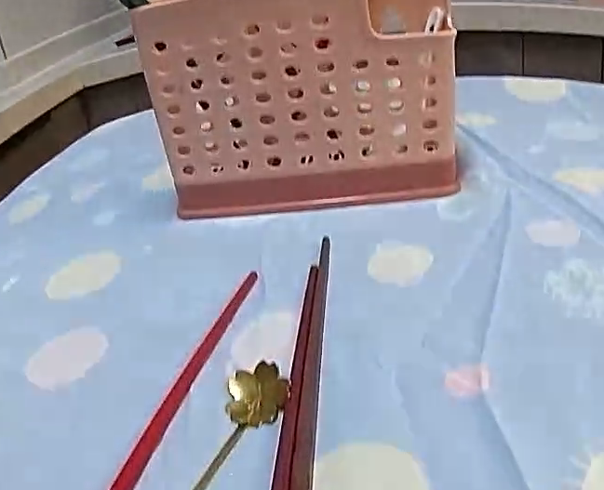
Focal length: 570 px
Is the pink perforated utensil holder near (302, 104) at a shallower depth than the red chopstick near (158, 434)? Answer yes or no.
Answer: no
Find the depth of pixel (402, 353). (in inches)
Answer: 9.1 inches
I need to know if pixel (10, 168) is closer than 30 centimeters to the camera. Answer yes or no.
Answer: no
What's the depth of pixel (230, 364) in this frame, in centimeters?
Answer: 24.4 centimeters
